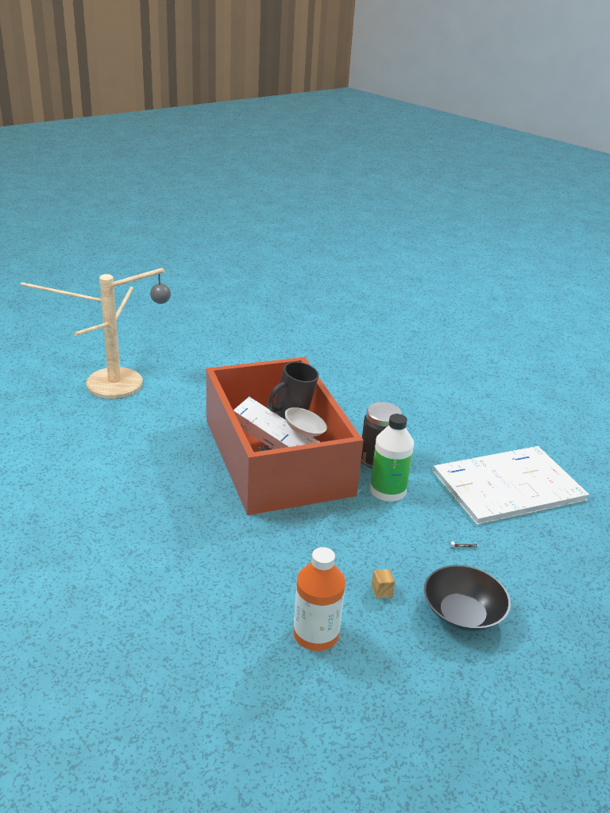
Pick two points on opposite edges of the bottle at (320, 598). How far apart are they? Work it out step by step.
Physical span ~ 6.4 cm
Edges: (295, 596), (343, 601)
Span in the image = sqrt((343 - 295)**2 + (601 - 596)**2) = 48 px
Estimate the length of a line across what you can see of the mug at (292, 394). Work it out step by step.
Physical span ~ 10.7 cm
Edges: (281, 416), (307, 365)
Span in the image = sqrt((307 - 281)**2 + (416 - 365)**2) = 57 px
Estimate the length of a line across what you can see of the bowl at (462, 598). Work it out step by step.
Physical span ~ 12.2 cm
Edges: (426, 598), (509, 598)
Span in the image = 509 - 426 = 83 px
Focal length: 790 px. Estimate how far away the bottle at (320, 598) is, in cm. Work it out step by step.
Distance from the camera = focal length * physical span / span in the image = 790 * 6.4 / 48 = 105.3 cm
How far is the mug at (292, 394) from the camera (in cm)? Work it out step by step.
Distance from the camera = focal length * physical span / span in the image = 790 * 10.7 / 57 = 148.3 cm
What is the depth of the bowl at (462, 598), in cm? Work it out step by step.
Distance from the camera = focal length * physical span / span in the image = 790 * 12.2 / 83 = 116.1 cm
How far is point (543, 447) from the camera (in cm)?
155.9
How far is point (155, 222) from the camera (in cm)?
252.4
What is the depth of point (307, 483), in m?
1.338
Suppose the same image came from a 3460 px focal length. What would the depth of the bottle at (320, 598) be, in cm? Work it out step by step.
Distance from the camera = focal length * physical span / span in the image = 3460 * 6.4 / 48 = 461.3 cm
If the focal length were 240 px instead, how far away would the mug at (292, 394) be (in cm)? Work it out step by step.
Distance from the camera = focal length * physical span / span in the image = 240 * 10.7 / 57 = 45.1 cm
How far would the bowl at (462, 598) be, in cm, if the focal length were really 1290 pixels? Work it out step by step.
Distance from the camera = focal length * physical span / span in the image = 1290 * 12.2 / 83 = 189.6 cm
